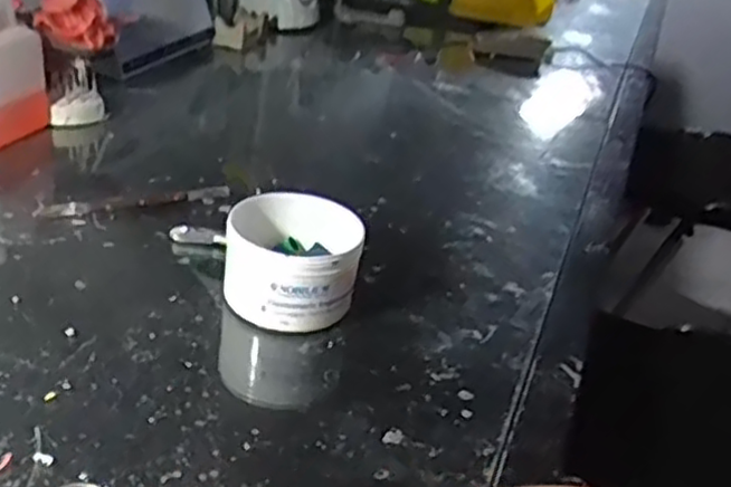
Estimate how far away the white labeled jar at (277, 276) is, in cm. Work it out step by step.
Endpoints: (224, 262), (360, 262)
Physical size ≈ 9.4 cm
Size in pixels = 360 - 224 = 136 px
Focal length ≈ 790 px
Depth = focal length × physical size / size in pixels = 790 × 9.4 / 136 = 54.6 cm
